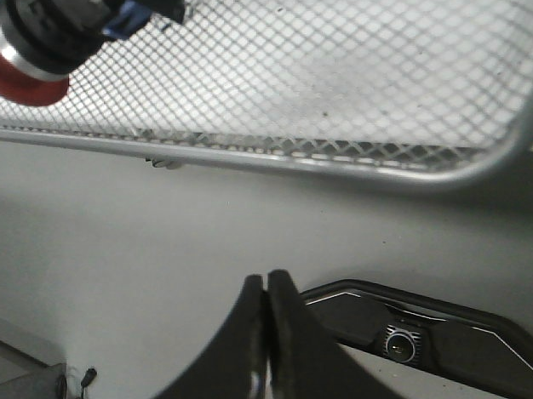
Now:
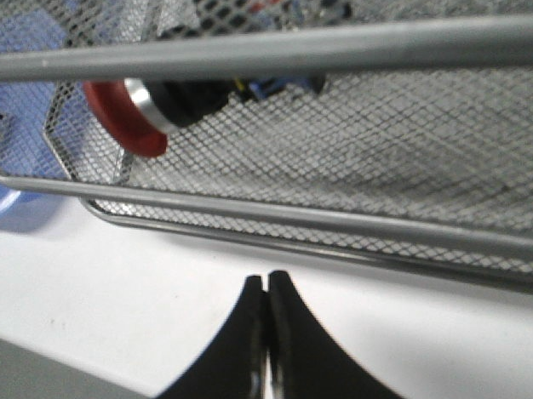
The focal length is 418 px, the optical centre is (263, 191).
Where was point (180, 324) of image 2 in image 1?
[176, 55]
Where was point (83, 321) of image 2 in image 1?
[96, 78]
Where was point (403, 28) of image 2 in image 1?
out of view
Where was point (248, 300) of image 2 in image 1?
on the gripper
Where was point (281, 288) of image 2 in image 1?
on the gripper
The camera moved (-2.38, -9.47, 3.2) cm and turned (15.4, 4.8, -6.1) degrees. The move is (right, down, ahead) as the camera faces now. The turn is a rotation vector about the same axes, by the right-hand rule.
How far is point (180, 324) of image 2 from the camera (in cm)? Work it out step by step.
In image 1: (176, 55)
Lens distortion: small
With the camera's turn undone = (176, 55) rotated by (-15.4, -4.8, 6.1) degrees = (153, 160)
Parallax in y = 160 − 324 = -164 px
Pixels from centre = 160 − 191 = -31 px
Depth = (focal length × move down − pixels from centre × move ahead) ÷ parallax = (418 × (-9.47) − (-31) × 3.2) ÷ (-164) = (-3958.46 − (-99.2)) ÷ (-164) = -3859.26 ÷ (-164) = 23.5 cm
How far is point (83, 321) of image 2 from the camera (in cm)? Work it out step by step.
In image 1: (96, 78)
Lens distortion: small
With the camera's turn undone = (96, 78) rotated by (-15.4, -4.8, 6.1) degrees = (69, 172)
Parallax in y = 172 − 321 = -149 px
Pixels from centre = 172 − 191 = -19 px
Depth = (focal length × move down − pixels from centre × move ahead) ÷ parallax = (418 × (-9.47) − (-19) × 3.2) ÷ (-149) = (-3958.46 − (-60.8)) ÷ (-149) = -3897.66 ÷ (-149) = 26.2 cm
